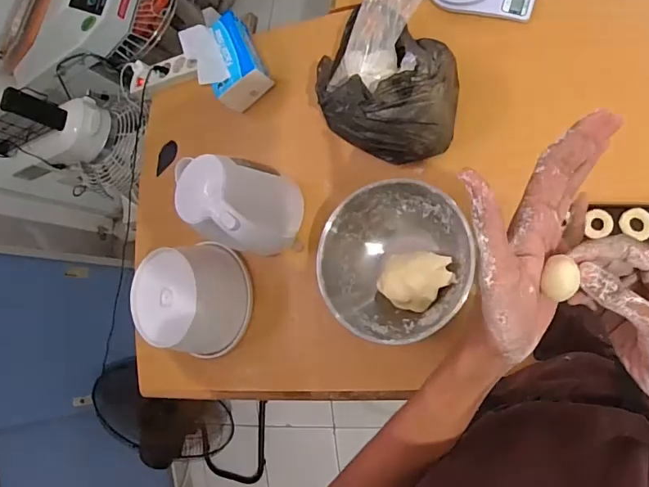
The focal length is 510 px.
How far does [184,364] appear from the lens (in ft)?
3.20

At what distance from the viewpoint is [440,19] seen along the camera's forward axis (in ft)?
2.72

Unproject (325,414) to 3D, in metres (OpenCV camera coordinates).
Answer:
(-0.015, 0.567, 1.651)

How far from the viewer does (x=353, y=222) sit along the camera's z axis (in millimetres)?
794

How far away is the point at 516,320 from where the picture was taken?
0.27m

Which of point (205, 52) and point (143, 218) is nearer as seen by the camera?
point (205, 52)

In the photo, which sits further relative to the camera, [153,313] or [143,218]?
[143,218]

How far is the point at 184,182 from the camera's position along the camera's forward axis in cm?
76.9

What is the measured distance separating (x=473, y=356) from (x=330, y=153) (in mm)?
644

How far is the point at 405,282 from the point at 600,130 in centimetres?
51.1

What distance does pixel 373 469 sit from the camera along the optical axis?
0.35 metres

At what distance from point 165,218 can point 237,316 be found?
286mm

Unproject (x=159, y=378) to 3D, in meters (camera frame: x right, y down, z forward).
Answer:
(-0.358, 0.253, 0.987)

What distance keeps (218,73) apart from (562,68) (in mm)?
614

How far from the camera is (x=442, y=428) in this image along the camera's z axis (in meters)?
0.32

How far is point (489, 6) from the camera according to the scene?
796 mm

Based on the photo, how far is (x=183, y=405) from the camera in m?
1.63

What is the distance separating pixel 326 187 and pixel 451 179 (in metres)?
0.22

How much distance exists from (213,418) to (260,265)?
3.518ft

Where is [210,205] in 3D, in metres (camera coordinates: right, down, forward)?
(-0.173, -0.058, 0.736)
